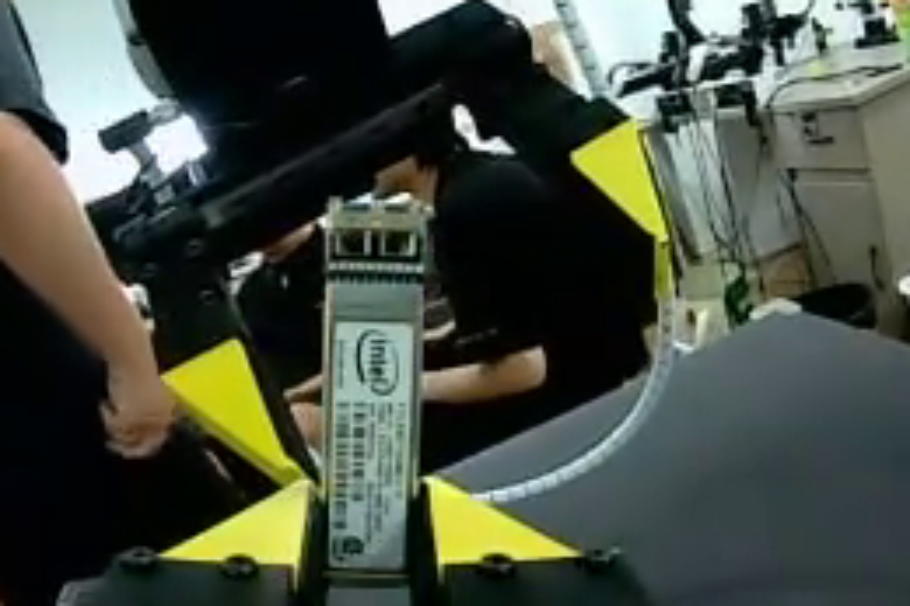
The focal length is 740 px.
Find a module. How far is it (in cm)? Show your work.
Position in the image: (372, 397)
Opposite edges: (319, 386), (417, 391)
Span in pixels = sqrt((417 - 319)^2 + (391 - 386)^2) = 98 px
True span ≈ 1.4 cm
Depth = focal length * true span / span in pixels = 740 * 1.4 / 98 = 10.6 cm
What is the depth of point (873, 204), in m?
1.55
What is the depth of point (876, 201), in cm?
153.2
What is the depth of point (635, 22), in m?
2.70
